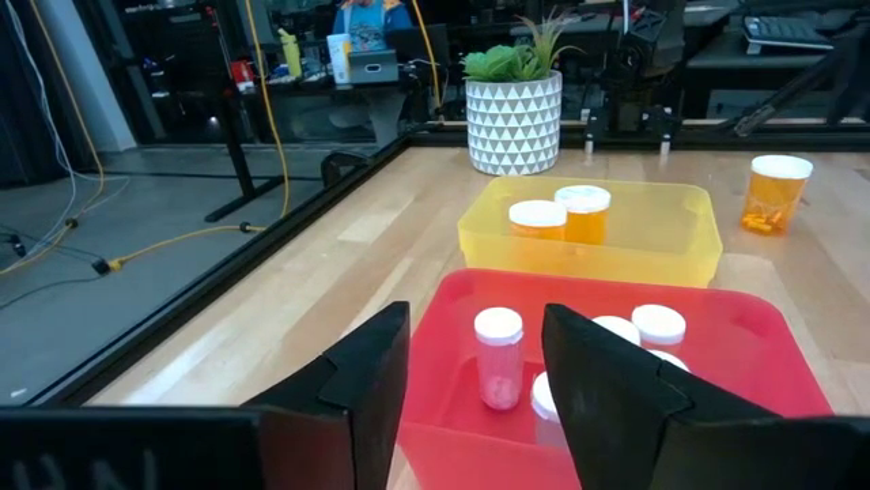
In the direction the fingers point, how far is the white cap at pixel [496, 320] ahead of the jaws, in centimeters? 12.2 centimeters
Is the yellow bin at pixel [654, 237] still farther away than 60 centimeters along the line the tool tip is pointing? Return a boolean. False
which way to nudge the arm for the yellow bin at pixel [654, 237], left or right Right
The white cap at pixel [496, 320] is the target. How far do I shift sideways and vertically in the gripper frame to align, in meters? Right: 0.022 meters and down: 0.066 meters
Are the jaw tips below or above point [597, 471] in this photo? Above
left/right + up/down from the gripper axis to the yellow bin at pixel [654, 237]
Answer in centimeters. Right: 18.5 centimeters and down: 7.0 centimeters
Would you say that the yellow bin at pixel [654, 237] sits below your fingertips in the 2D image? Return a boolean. False
